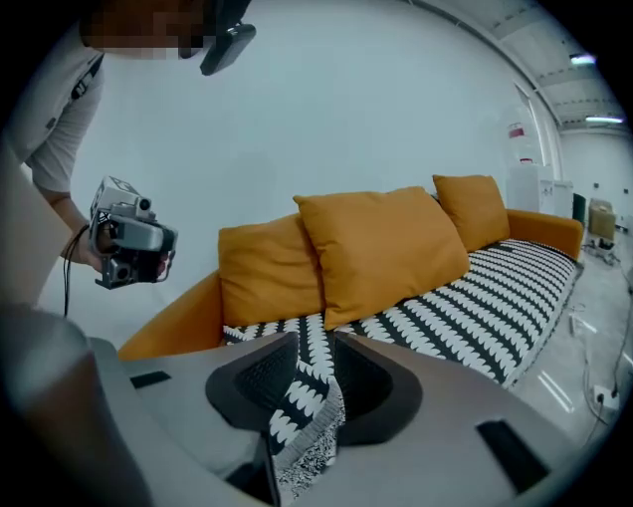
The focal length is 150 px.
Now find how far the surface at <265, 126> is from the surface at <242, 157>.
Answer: 18.6 centimetres.
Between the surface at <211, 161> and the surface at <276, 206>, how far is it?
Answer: 41.6 centimetres.
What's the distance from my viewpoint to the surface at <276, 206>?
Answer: 68.6 centimetres.
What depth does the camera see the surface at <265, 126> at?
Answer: 57.2 centimetres.
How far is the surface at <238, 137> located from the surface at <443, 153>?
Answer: 115.6 centimetres.
